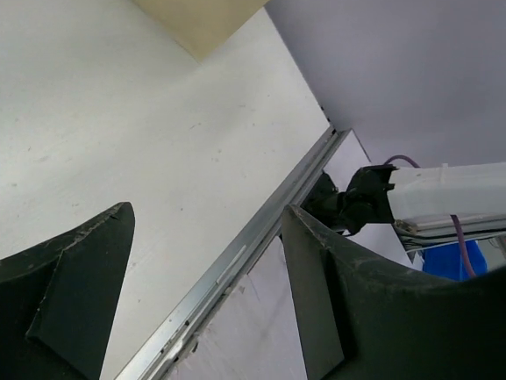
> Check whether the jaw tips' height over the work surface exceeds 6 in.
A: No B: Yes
B: Yes
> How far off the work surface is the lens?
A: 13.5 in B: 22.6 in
A: 13.5 in
